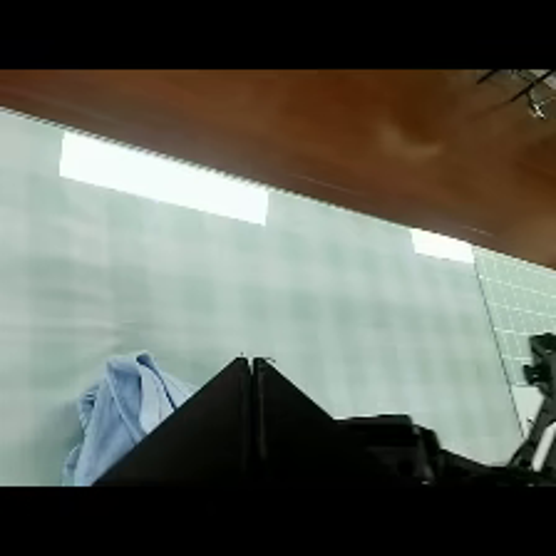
Looking through the camera, the surface at <202, 192> is about 671 mm away.
Taking depth into account, the surface at <500, 381> and the surface at <150, 212> are 657 mm apart.
The surface at <150, 212> appears at a camera distance of 612 mm.
The distance from the camera to the surface at <512, 294> comes out to 1108 mm.
The distance from the camera to the surface at <311, 237> is 772 mm.
The surface at <527, 311> is at a depth of 1125 mm.
For the surface at <500, 381> versus the surface at <33, 194>, the deeper object is the surface at <500, 381>.
